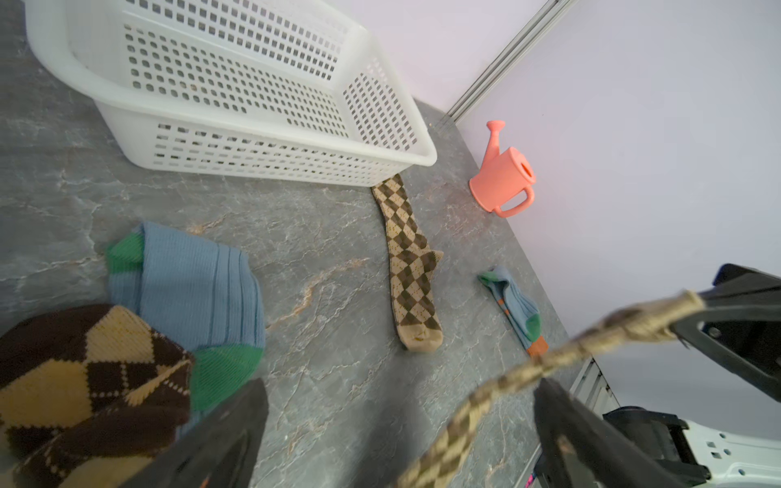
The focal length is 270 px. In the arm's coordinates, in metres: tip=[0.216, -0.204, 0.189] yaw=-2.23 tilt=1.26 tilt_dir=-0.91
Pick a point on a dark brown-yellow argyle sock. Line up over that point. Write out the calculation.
Dark brown-yellow argyle sock: pixel (89, 376)
Spot straight below the gripper: (247, 444)
Gap right in the picture ≈ -0.100 m
Gap up in the picture ≈ 0.025 m
Picture right, in the arm's axes = (cos(yaw), sin(yaw)) = (cos(-2.23), sin(-2.23)) = (-0.612, -0.790)
Picture up, in the arm's axes = (-sin(yaw), cos(yaw)) = (0.790, -0.612)
Move = gap right × picture right + gap up × picture up = -0.100 × (-0.612, -0.790) + 0.025 × (0.790, -0.612) = (0.081, 0.064) m
Goal = tip + move = (0.216, -0.204) + (0.081, 0.064) = (0.297, -0.140) m
Length of the move = √(0.081² + 0.064²) = 0.103 m
Lined up before the move (within 0.02 m)? 0.103 ≥ 0.02, so no
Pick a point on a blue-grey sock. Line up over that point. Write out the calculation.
Blue-grey sock: pixel (189, 283)
Spot straight below the gripper: (247, 444)
Gap right in the picture ≈ -0.077 m
Gap up in the picture ≈ 0.087 m
Picture right, in the arm's axes = (cos(yaw), sin(yaw)) = (cos(-2.23), sin(-2.23)) = (-0.612, -0.790)
Picture up, in the arm's axes = (-sin(yaw), cos(yaw)) = (0.790, -0.612)
Move = gap right × picture right + gap up × picture up = -0.077 × (-0.612, -0.790) + 0.087 × (0.790, -0.612) = (0.116, 0.008) m
Goal = tip + move = (0.216, -0.204) + (0.116, 0.008) = (0.332, -0.196) m
Length of the move = √(0.116² + 0.008²) = 0.116 m
Lined up before the move (within 0.02 m)? 0.116 ≥ 0.02, so no
